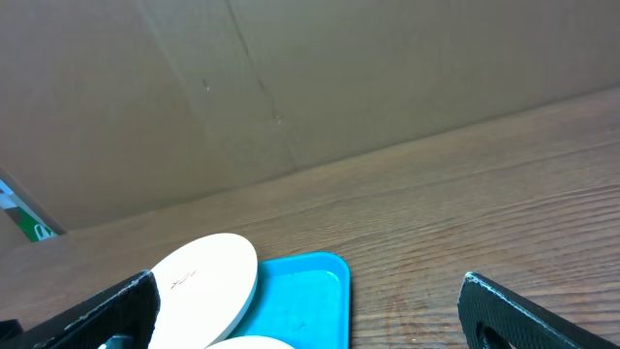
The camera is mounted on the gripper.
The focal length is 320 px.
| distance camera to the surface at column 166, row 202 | 75.5 centimeters. |
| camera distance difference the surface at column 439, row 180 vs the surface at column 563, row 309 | 21.2 centimeters. |
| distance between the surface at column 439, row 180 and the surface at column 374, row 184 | 9.9 centimeters. |
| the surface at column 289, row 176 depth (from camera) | 65.1 centimeters. |
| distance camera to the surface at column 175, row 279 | 42.6 centimeters. |
